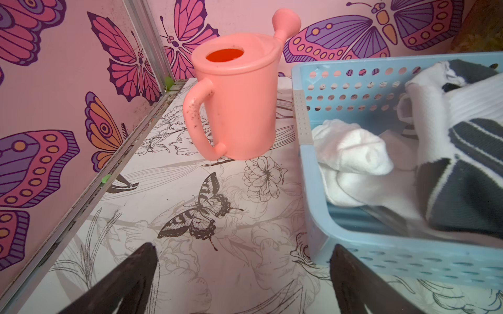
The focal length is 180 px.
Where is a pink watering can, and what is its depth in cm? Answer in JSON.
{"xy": [236, 104], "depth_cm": 17.9}
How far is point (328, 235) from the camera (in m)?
0.095
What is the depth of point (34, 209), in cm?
23.1
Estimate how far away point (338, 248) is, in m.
0.086
